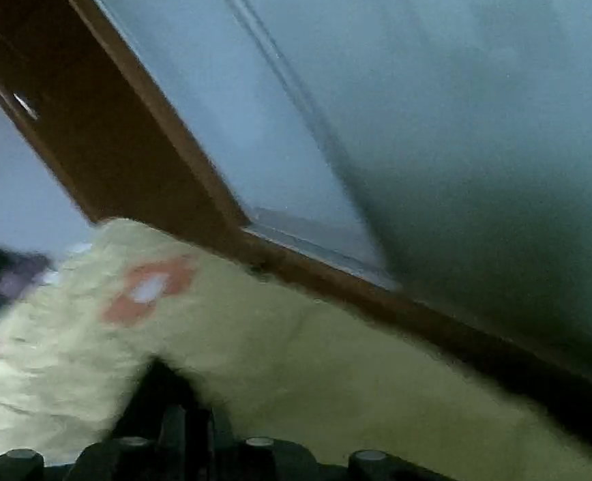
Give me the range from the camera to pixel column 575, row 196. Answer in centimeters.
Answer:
38.6 centimeters
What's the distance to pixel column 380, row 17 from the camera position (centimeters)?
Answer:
44.9 centimeters
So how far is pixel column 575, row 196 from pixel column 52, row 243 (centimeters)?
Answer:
232.8 centimeters
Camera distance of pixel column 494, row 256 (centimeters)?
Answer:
54.9 centimeters
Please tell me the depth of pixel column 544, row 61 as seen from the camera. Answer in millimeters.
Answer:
331 millimeters
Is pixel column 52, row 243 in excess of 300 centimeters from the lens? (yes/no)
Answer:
no
